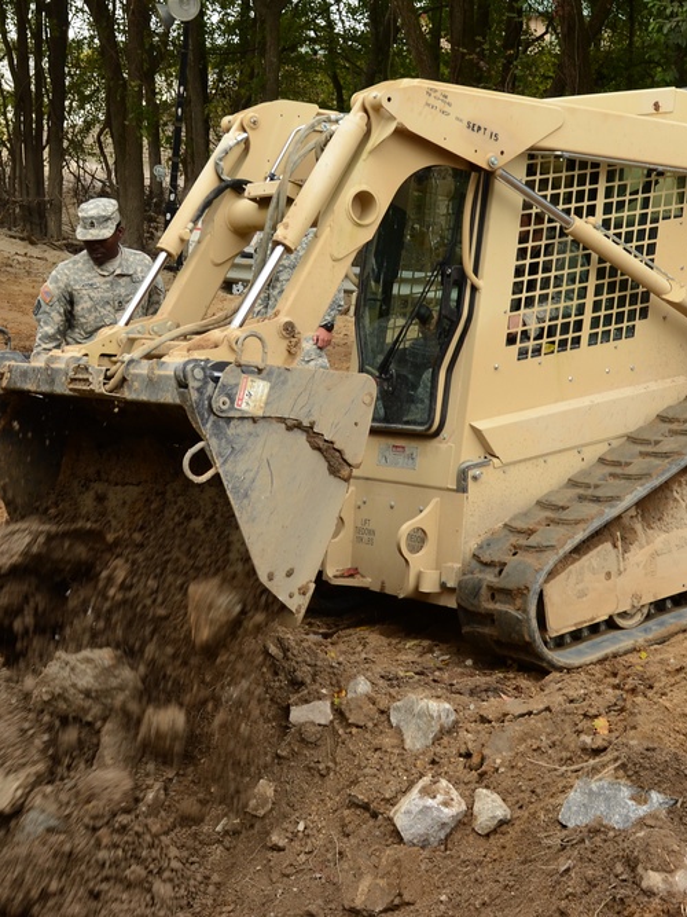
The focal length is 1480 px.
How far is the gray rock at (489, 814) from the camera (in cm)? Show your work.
Edges: (486, 788), (486, 835)
True span ≈ 15.2 cm
Span in the image = 835 - 788 = 47 px
Distance from the camera = focal length × true span / span in the image = 1480 × 15.2 / 47 = 478.6 cm
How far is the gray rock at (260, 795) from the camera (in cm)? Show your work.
Edges: (268, 779), (254, 816)
True span ≈ 13.7 cm
Span in the image = √((268 - 254)² + (816 - 779)²) = 40 px
Distance from the camera = focal length × true span / span in the image = 1480 × 13.7 / 40 = 506.9 cm
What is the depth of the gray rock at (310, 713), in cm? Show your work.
Edges: (289, 713), (332, 713)
True span ≈ 15.9 cm
Span in the image = 332 - 289 = 43 px
Distance from the camera = focal length × true span / span in the image = 1480 × 15.9 / 43 = 547.3 cm
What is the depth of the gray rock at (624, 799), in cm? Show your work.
Edges: (564, 801), (672, 805)
True span ≈ 34.1 cm
Span in the image = √((672 - 564)² + (805 - 801)²) = 108 px
Distance from the camera = focal length × true span / span in the image = 1480 × 34.1 / 108 = 467.3 cm
